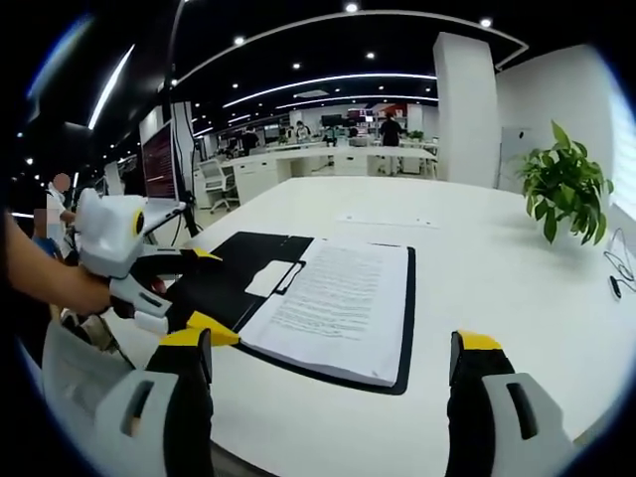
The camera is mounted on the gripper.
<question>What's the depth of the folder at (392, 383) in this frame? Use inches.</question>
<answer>7.3</answer>
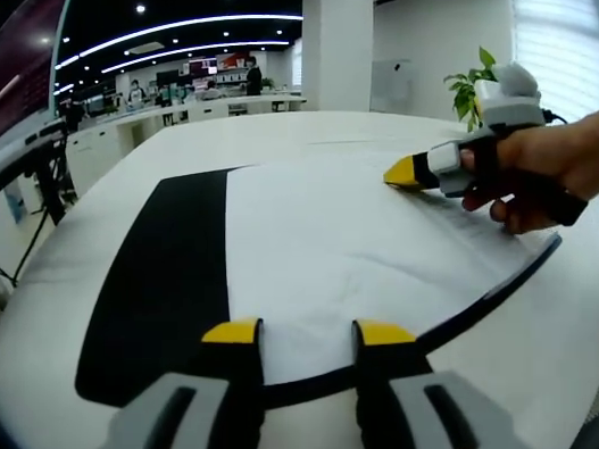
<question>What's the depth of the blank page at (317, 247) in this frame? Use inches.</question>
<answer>7.1</answer>
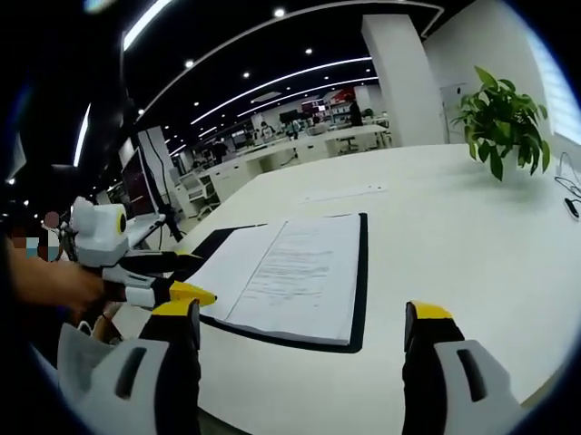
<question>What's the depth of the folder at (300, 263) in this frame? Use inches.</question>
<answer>13.1</answer>
